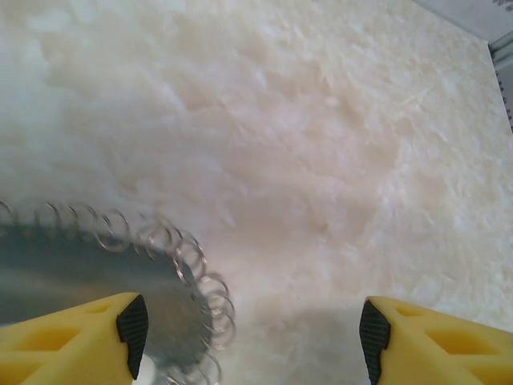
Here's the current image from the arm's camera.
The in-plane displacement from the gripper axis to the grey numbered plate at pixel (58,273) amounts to 10.7 centimeters left and 4.1 centimeters down.
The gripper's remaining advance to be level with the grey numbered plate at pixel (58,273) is 6.5 centimeters.
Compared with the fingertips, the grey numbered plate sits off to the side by 10.7 centimeters left.
